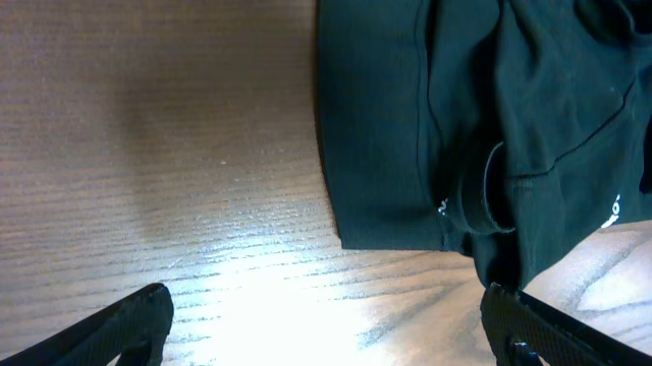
After the wrist spins the camera 180 degrees about its viewing axis, where does the black cloth at (485,93) appear, left or right? Format: JSON
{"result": "left"}
If the gripper visits the small white logo at (612,220) and then comes home, is the homeward part of the trip rightward as seen from the wrist camera? Format: JSON
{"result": "no"}
